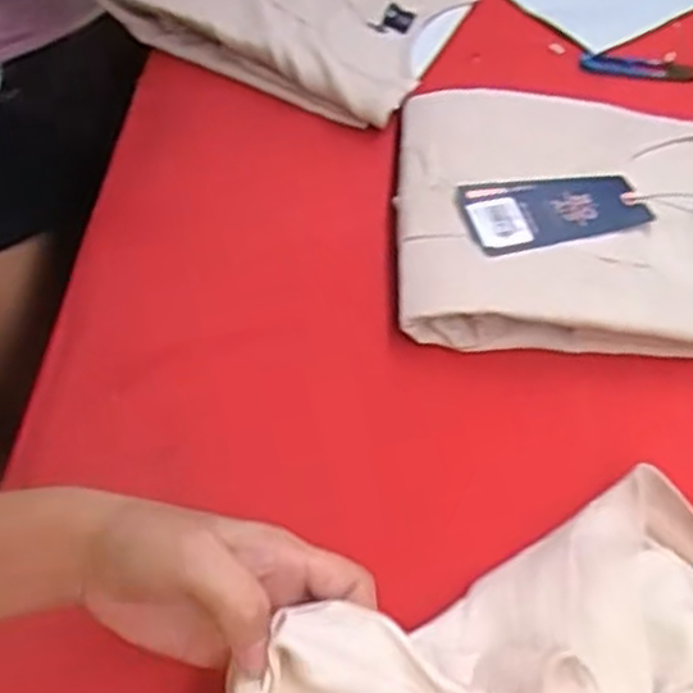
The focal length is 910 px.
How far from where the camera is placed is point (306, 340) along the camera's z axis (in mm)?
547

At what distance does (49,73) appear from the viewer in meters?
0.86

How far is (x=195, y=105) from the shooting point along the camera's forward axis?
0.66 m

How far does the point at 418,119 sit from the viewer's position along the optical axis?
63.4cm

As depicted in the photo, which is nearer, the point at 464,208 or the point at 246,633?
the point at 246,633

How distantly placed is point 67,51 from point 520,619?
2.170 ft

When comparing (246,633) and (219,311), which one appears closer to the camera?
(246,633)

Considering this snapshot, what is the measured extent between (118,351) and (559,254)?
0.27 m

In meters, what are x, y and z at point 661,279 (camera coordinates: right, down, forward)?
(0.193, -0.041, 0.550)

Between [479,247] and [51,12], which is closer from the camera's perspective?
[479,247]

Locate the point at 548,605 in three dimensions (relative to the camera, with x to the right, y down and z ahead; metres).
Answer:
(0.091, 0.115, 0.419)

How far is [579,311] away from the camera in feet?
1.74

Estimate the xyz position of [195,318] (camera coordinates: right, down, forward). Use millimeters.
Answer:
(-90, -18, 545)

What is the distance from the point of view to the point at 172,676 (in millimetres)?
411

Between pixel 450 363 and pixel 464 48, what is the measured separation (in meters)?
0.30

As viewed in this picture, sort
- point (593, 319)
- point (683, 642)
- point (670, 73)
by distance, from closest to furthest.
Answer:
point (683, 642) < point (593, 319) < point (670, 73)

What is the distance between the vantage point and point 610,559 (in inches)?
16.67

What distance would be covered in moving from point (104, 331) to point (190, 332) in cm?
5.0

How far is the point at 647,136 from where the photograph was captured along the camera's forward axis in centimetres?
63.6

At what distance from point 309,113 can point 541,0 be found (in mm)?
323

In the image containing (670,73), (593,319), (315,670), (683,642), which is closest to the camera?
(315,670)

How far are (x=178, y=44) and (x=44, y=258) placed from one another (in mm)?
241

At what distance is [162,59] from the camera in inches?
26.83
